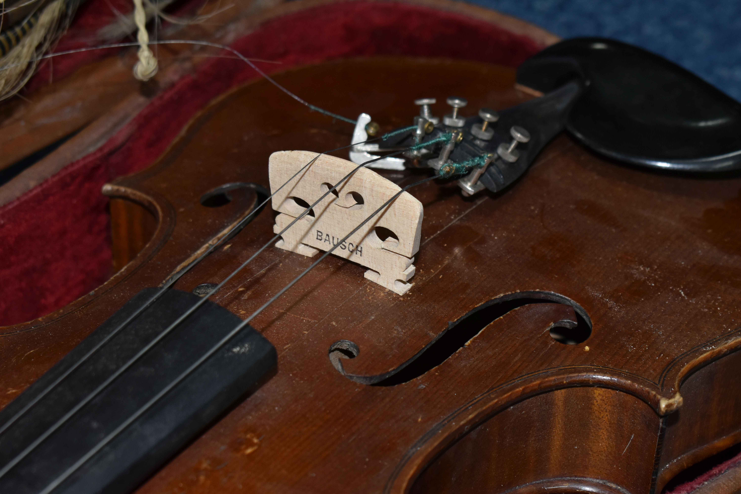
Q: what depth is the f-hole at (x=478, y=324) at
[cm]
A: 32.9 centimeters
